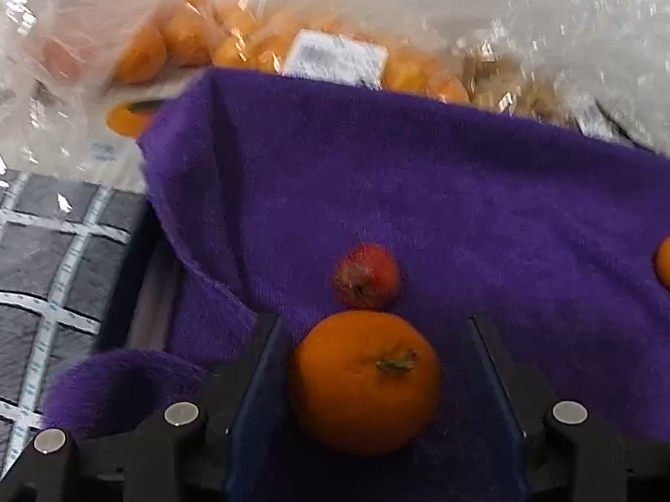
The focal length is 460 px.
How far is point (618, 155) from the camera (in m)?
0.248
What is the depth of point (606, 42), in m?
0.303
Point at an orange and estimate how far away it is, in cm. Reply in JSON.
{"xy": [363, 369], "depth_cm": 10.9}
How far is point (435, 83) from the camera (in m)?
0.275
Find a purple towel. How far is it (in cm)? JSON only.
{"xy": [538, 227], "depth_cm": 22.3}
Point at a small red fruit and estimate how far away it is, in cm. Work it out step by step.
Pixel: (367, 278)
Edges: (341, 301), (394, 257)
Size in the image = √((394 - 341)² + (301 - 257)²) = 69 px
True size ≈ 2.4 cm
Distance from the camera = focal length · true size / size in the image = 460 · 2.4 / 69 = 16.0 cm
